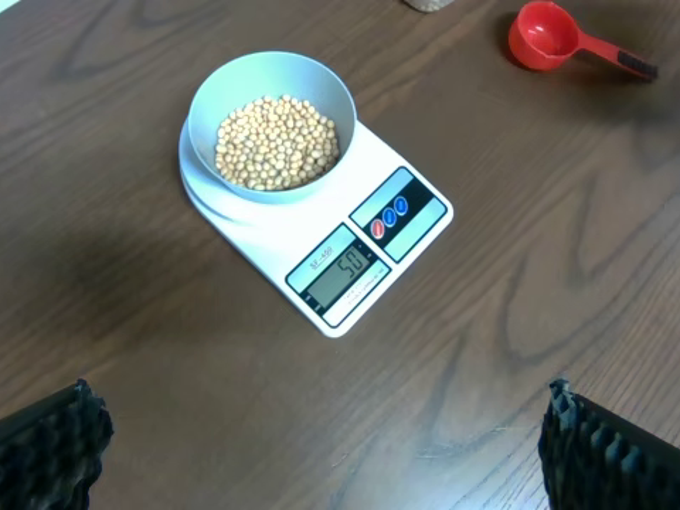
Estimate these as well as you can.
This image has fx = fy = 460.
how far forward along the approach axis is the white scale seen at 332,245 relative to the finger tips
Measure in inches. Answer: Looks like 10 in.
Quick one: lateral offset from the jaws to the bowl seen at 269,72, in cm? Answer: It's 5 cm left.
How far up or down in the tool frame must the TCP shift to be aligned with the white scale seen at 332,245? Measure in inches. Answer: It's 3 in down.
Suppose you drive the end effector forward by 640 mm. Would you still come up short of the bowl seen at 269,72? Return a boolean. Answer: False
